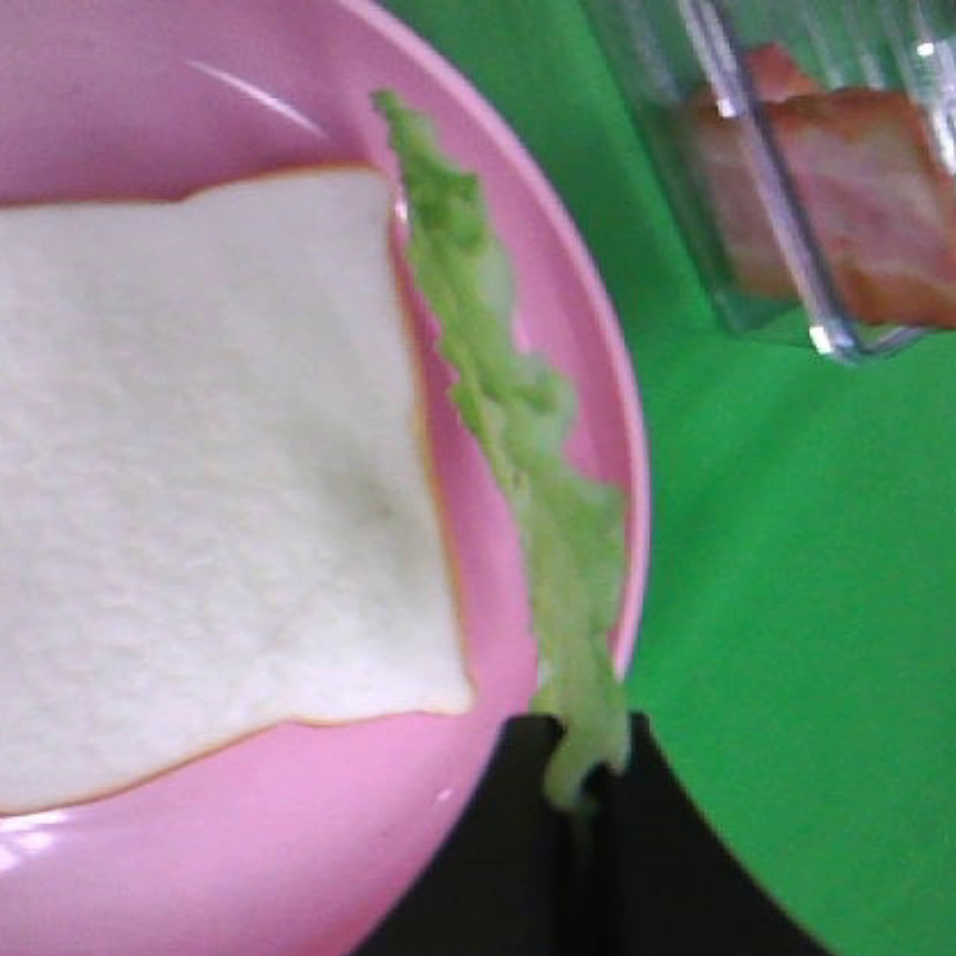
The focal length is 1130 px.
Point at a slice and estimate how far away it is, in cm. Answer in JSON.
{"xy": [140, 538], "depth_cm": 19.3}
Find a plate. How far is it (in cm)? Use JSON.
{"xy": [83, 950], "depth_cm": 20.9}
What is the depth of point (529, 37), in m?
0.246
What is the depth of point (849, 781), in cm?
29.6
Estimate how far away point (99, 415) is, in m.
0.188
